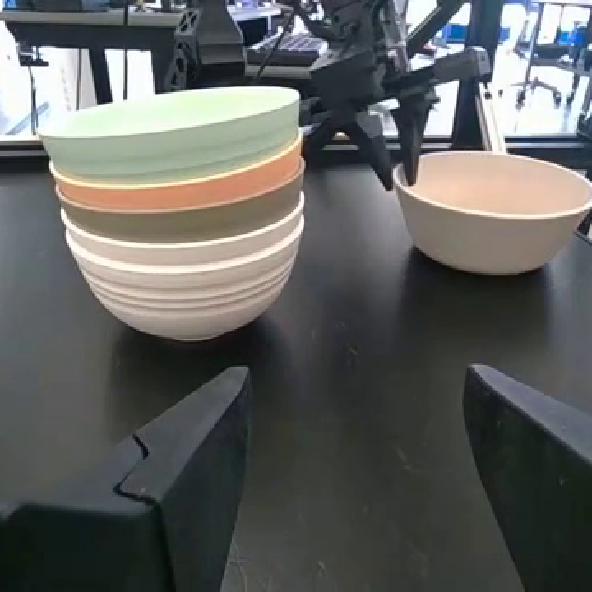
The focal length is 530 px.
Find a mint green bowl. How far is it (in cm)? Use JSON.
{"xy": [173, 137], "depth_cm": 26.0}
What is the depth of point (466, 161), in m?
0.53
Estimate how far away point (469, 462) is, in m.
0.28
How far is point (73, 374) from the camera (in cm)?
33.7
